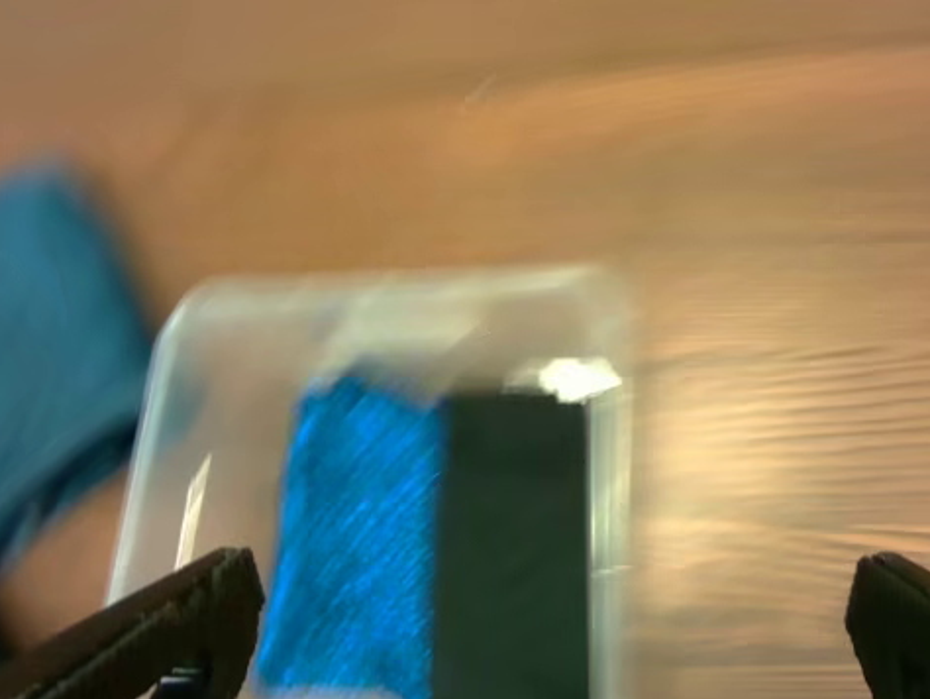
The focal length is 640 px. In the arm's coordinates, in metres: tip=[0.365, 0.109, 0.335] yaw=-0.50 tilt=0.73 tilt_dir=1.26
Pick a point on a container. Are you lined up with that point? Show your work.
Container: at (477, 326)
Going straight down, the gripper lands at: (641, 547)
Gap right in the image ~ -0.092 m
Gap up in the image ~ 0.131 m
Image right, in the arm's axes = (cos(yaw), sin(yaw)) = (cos(-0.50), sin(-0.50)) = (0.878, -0.479)
Image up, in the arm's axes = (-sin(yaw), cos(yaw)) = (0.479, 0.878)
Move = gap right * image right + gap up * image up = -0.092 * (0.878, -0.479) + 0.131 * (0.479, 0.878) = (-0.018, 0.159) m
Target = tip + move = (0.365, 0.109) + (-0.018, 0.159) = (0.347, 0.268) m
Distance to move = sqrt((-0.018)**2 + 0.159**2) = 0.160 m
Lined up (within 0.02 m)? 0.160 >= 0.02, so no
